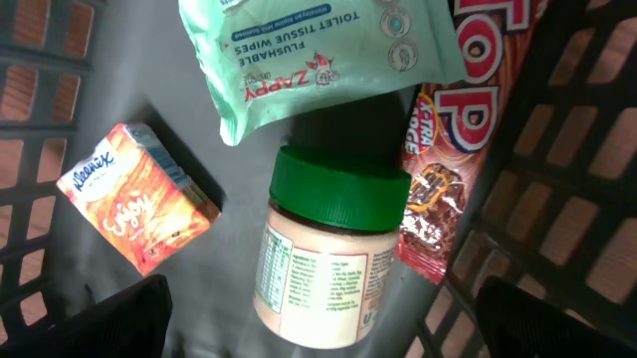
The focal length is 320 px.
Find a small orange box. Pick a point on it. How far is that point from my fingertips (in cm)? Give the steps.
Where the fingertips would meet: pixel (317, 293), depth: about 9.5 cm
Small orange box: pixel (126, 187), depth: about 17.3 cm
Ahead = object depth - fingertip depth = 17.3 - 9.5 = 7.8 cm
Right of the fingertips: about -10.3 cm
Down from the fingertips: about -3.0 cm
Total distance = sqrt(ahead^2 + right^2 + down^2) = sqrt(7.8^2 + (-10.3)^2 + (-3.0)^2) = 13.3 cm
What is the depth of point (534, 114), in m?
0.16
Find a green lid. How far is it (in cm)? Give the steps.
Location: (345, 193)
Edge pixels: (273, 174), (404, 206)
Size in the image = sqrt((404 - 273)^2 + (206 - 174)^2) = 135 px
Physical size: about 5.9 cm
Distance = focal length * physical size / size in the image = 320 * 5.9 / 135 = 14.0 cm
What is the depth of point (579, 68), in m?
0.14
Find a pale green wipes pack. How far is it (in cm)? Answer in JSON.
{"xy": [297, 56], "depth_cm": 15.3}
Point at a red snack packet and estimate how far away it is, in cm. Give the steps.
Location: (459, 108)
Edge pixels: (413, 111), (489, 140)
Size in the image = sqrt((489 - 413)^2 + (140 - 111)^2) = 81 px
Physical size: about 4.1 cm
Distance = focal length * physical size / size in the image = 320 * 4.1 / 81 = 16.2 cm
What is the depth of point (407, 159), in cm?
17.5
